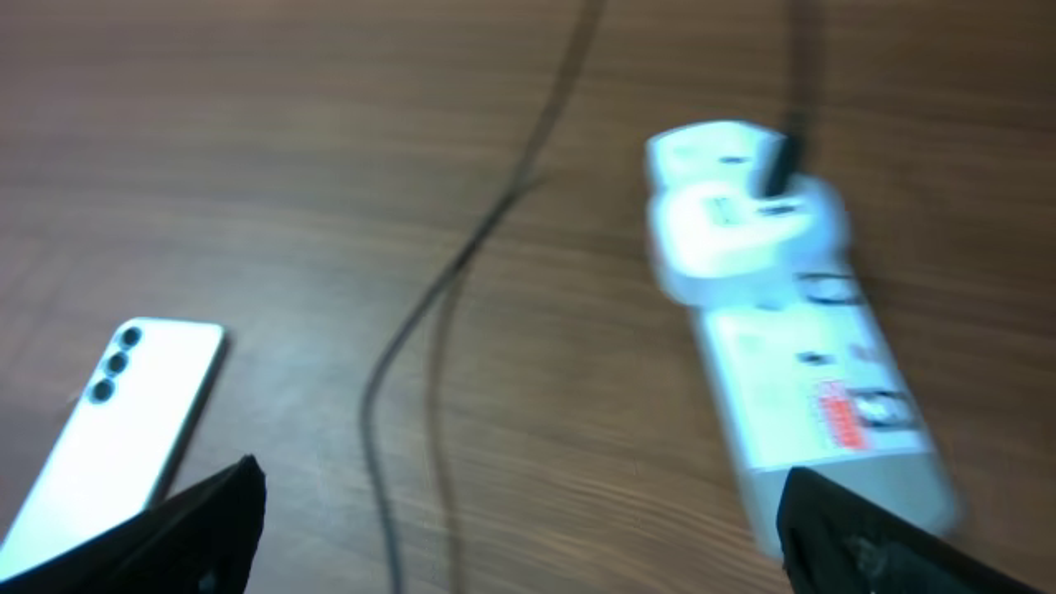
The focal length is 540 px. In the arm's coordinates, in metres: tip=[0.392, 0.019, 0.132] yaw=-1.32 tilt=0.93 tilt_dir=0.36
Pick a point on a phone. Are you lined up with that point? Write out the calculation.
Phone: pixel (104, 479)
Where the gripper would land if lowered vertically: (573, 544)
Offset right in the picture ≈ -0.233 m
Offset up in the picture ≈ 0.029 m
Picture right, in the arm's axes = (cos(yaw), sin(yaw)) = (cos(-1.32), sin(-1.32)) = (0.248, -0.969)
Picture up, in the arm's axes = (-sin(yaw), cos(yaw)) = (0.969, 0.248)
Move = offset right * picture right + offset up * picture up = -0.233 * (0.248, -0.969) + 0.029 * (0.969, 0.248) = (-0.030, 0.233) m
Goal = tip + move = (0.392, 0.019) + (-0.030, 0.233) = (0.362, 0.252) m
Length of the move = sqrt((-0.030)^2 + 0.233^2) = 0.235 m
Lined up (within 0.02 m)? 0.235 >= 0.02, so no
